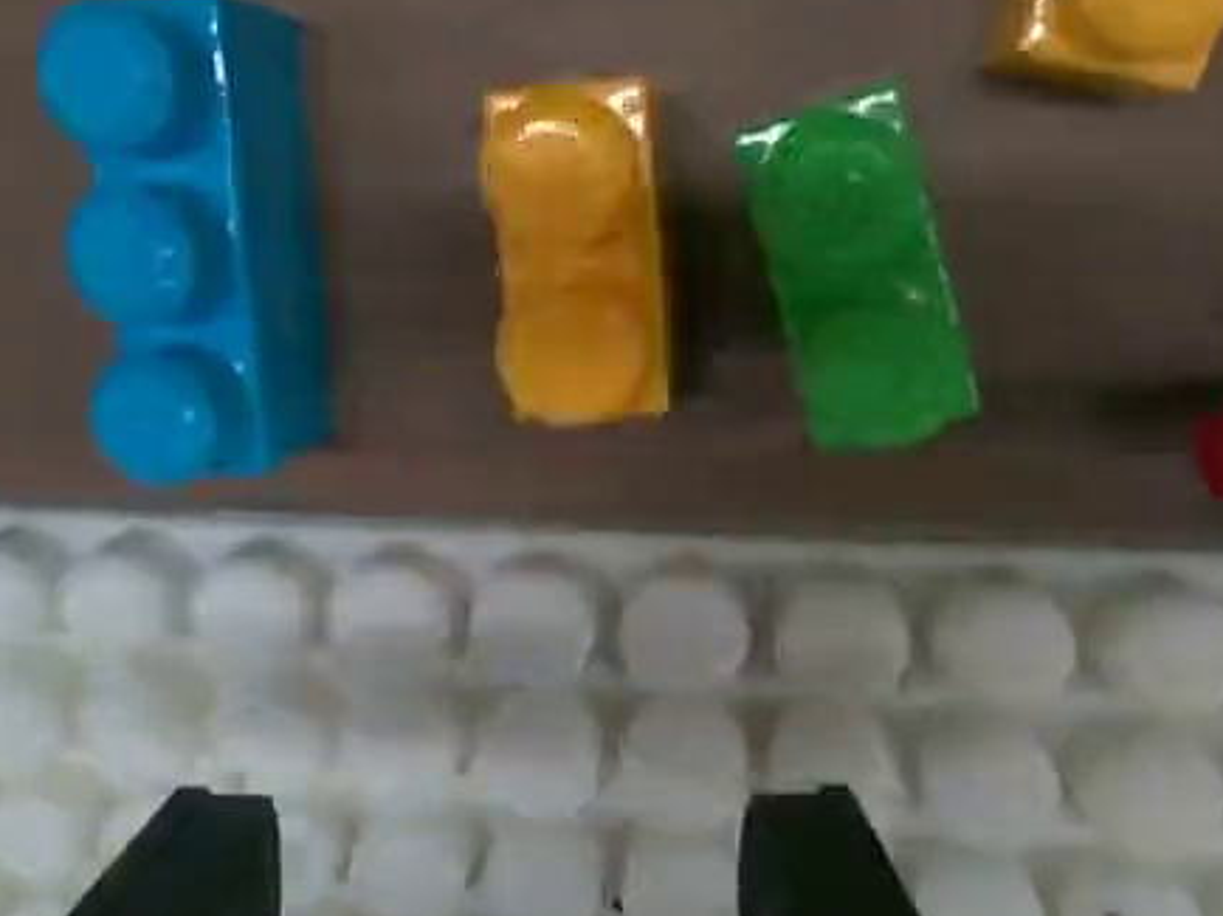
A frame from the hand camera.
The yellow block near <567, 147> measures 3 cm across.
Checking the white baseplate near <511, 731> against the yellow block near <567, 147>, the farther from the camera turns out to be the white baseplate.
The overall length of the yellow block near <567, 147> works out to 6 cm.
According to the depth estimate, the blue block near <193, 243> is 20 cm from the camera.
